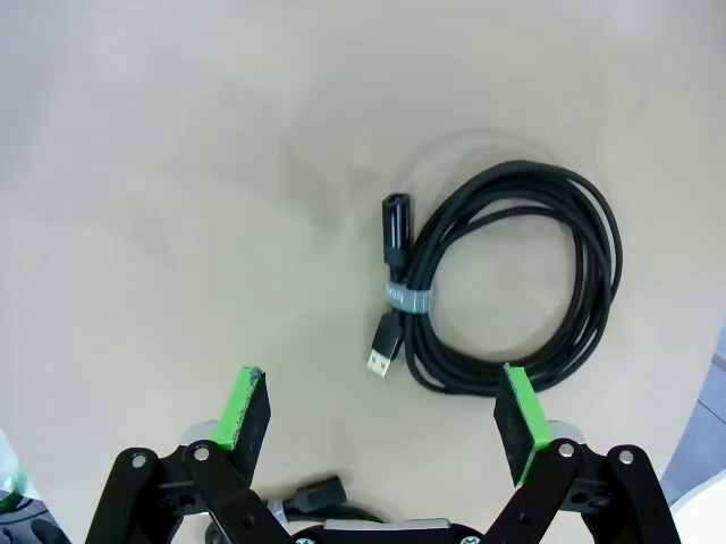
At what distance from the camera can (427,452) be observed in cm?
24.7

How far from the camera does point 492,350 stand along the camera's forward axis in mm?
227

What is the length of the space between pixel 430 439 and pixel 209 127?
0.217 m

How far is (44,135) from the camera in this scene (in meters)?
0.159

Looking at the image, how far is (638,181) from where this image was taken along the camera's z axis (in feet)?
0.669

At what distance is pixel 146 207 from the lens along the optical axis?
18.0 cm

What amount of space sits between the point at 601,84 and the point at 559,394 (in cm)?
19.5

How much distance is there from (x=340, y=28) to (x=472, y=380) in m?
0.193

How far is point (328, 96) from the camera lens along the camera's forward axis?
0.175m

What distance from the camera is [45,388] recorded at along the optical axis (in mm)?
204

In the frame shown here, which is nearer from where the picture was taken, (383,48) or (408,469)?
(383,48)

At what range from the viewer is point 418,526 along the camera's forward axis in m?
0.072

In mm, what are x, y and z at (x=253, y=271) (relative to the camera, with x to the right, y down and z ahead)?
(-54, -5, 197)

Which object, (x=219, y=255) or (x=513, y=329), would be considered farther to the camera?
(x=513, y=329)

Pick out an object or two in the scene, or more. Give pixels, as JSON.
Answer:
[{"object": "tied cable", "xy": [517, 289]}]

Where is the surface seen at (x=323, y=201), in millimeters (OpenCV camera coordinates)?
(-19, -38, 190)

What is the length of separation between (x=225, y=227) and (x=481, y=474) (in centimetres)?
23.2
